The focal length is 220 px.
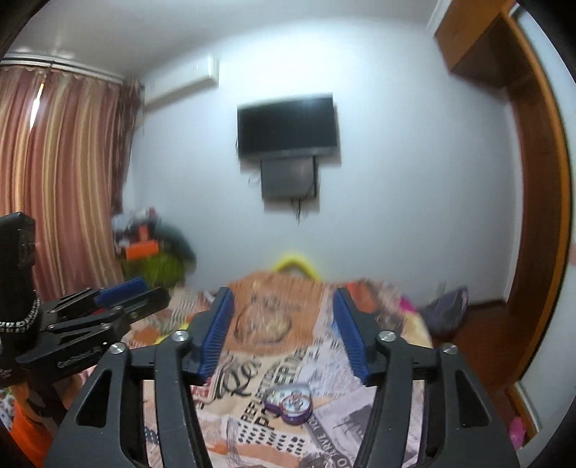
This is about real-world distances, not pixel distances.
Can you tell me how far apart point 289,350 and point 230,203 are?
1.32 meters

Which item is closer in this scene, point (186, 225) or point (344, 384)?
point (344, 384)

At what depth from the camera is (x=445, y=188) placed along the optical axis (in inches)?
50.68

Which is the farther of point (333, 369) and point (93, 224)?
point (93, 224)

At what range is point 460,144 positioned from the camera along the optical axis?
1.17 metres

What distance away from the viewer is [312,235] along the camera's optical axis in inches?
63.74

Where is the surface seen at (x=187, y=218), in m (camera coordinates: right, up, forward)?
(-0.822, 0.174, 1.851)

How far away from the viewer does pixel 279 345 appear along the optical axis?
677mm

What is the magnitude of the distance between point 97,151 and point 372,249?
2478mm

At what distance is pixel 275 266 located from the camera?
68.34 inches

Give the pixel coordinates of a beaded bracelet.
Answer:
(25,320)

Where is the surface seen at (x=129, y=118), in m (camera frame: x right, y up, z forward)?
(-1.594, 1.262, 1.690)

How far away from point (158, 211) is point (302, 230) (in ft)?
4.54

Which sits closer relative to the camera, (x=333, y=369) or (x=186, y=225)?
(x=333, y=369)

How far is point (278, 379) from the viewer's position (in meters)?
0.44

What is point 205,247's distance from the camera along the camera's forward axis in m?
1.86

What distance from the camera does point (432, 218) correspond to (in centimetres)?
136.2

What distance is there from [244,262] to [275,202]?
1.820 feet
